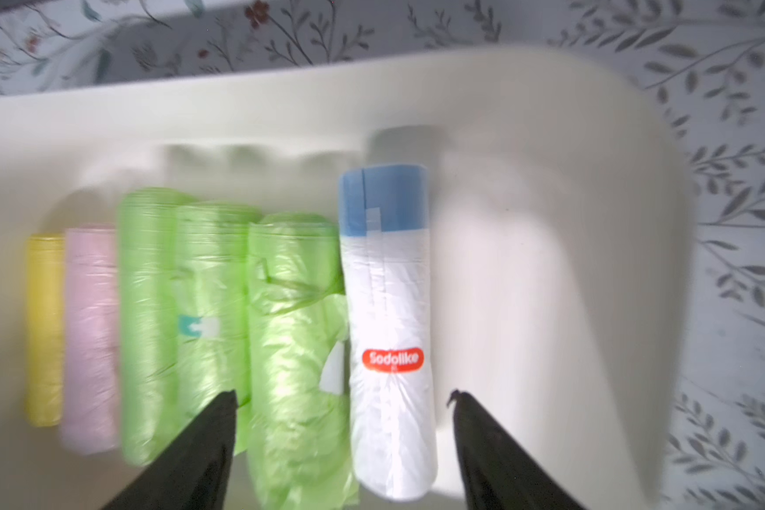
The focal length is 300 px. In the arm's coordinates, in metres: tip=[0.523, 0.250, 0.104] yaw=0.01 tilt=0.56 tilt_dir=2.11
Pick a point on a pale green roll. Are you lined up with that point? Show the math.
Pale green roll: at (212, 225)
Spot straight below the gripper: (378, 359)
Offset right in the picture: about -0.087 m
Offset up in the picture: about 0.058 m
Picture right, in the arm's axes = (cos(yaw), sin(yaw)) = (cos(0.01), sin(0.01)) = (1.000, 0.010)
Picture up, in the arm's axes = (-sin(yaw), cos(yaw)) = (-0.010, 1.000)
Move = offset right * picture right + offset up * picture up = -0.087 * (1.000, 0.010) + 0.058 * (-0.010, 1.000) = (-0.088, 0.057) m
New position = tip + move = (0.523, 0.250) + (-0.088, 0.057) = (0.435, 0.307) m
Length of the move = sqrt((-0.088)^2 + 0.057^2) = 0.105 m
Lined up (within 0.02 m)? 0.105 >= 0.02, so no
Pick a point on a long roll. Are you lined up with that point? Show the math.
Long roll: at (300, 456)
Spot straight below the gripper: (378, 359)
Offset right in the picture: about -0.037 m
Offset up in the picture: about -0.048 m
Picture right, in the arm's axes = (cos(yaw), sin(yaw)) = (cos(0.01), sin(0.01)) = (1.000, 0.010)
Picture up, in the arm's axes = (-sin(yaw), cos(yaw)) = (-0.010, 1.000)
Move = offset right * picture right + offset up * picture up = -0.037 * (1.000, 0.010) + (-0.048) * (-0.010, 1.000) = (-0.037, -0.048) m
New position = tip + move = (0.523, 0.250) + (-0.037, -0.048) = (0.486, 0.202) m
Length of the move = sqrt((-0.037)^2 + (-0.048)^2) = 0.061 m
Lined up (within 0.02 m)? 0.061 >= 0.02, so no
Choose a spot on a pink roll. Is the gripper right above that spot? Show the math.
Pink roll: at (89, 430)
Spot straight below the gripper: (378, 359)
Offset right in the picture: about -0.190 m
Offset up in the picture: about -0.065 m
Picture right, in the arm's axes = (cos(yaw), sin(yaw)) = (cos(0.01), sin(0.01)) = (1.000, 0.010)
Picture up, in the arm's axes = (-sin(yaw), cos(yaw)) = (-0.010, 1.000)
Move = offset right * picture right + offset up * picture up = -0.190 * (1.000, 0.010) + (-0.065) * (-0.010, 1.000) = (-0.189, -0.067) m
New position = tip + move = (0.523, 0.250) + (-0.189, -0.067) = (0.334, 0.183) m
Length of the move = sqrt((-0.189)^2 + (-0.067)^2) = 0.201 m
Lined up (within 0.02 m)? 0.201 >= 0.02, so no
